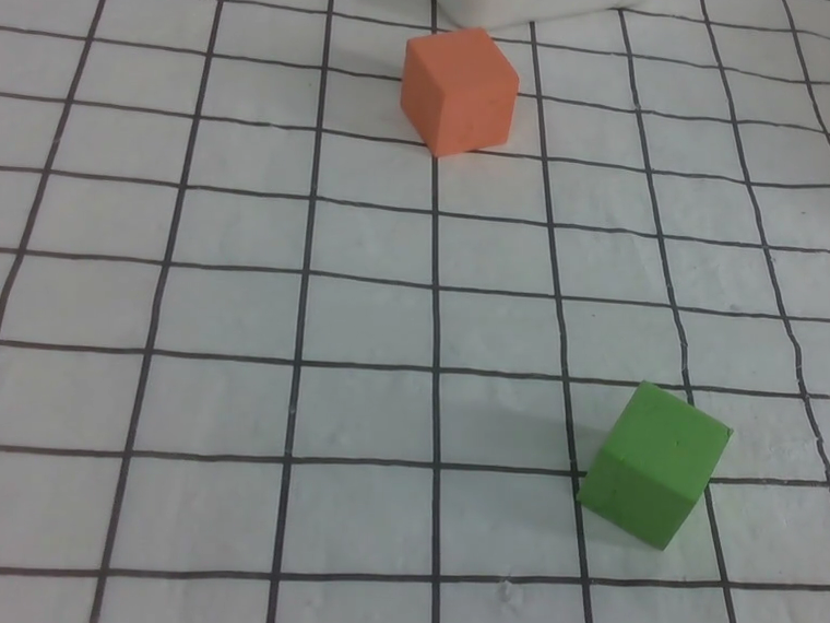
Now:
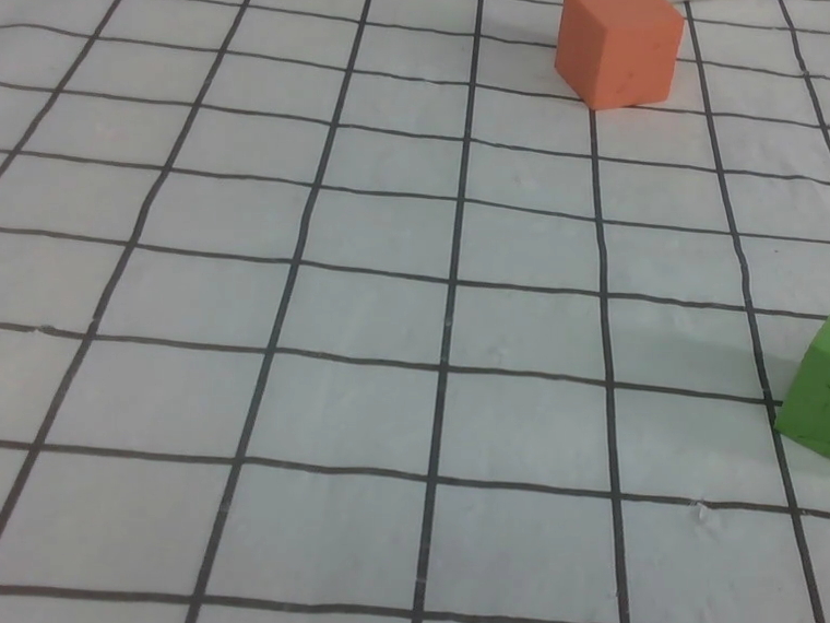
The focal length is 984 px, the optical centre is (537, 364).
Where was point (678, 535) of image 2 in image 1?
[486, 614]
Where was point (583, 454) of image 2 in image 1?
[409, 539]
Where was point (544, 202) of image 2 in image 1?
[385, 271]
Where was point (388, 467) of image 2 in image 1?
[235, 568]
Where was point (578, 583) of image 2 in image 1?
out of view
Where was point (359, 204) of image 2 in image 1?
[209, 282]
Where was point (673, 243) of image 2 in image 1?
[501, 311]
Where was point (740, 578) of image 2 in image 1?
out of view
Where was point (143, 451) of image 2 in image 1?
[17, 566]
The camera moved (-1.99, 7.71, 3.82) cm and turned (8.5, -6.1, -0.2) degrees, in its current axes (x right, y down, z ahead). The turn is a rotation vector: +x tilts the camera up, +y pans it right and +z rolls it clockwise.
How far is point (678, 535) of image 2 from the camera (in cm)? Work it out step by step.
Match in image 1: (486, 614)
Lens distortion: small
With the camera's turn undone = (486, 614) rotated by (-8.5, 6.1, 0.2) degrees = (590, 777)
Disparity in y = 777 − 535 = 242 px
Pixels from centre = 777 − 364 = 413 px
Depth = (focal length × move down − pixels from centre × move ahead) ÷ disparity = (984 × 7.71 − 413 × 3.82) ÷ 242 = (7586.64 − 1577.66) ÷ 242 = 6008.98 ÷ 242 = 24.8 cm
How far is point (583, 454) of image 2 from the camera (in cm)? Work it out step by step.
Match in image 1: (409, 539)
Lens distortion: small
With the camera's turn undone = (409, 539) rotated by (-8.5, 6.1, 0.2) degrees = (511, 693)
Disparity in y = 693 − 454 = 239 px
Pixels from centre = 693 − 364 = 329 px
Depth = (focal length × move down − pixels from centre × move ahead) ÷ disparity = (984 × 7.71 − 329 × 3.82) ÷ 239 = (7586.64 − 1256.78) ÷ 239 = 6329.86 ÷ 239 = 26.5 cm
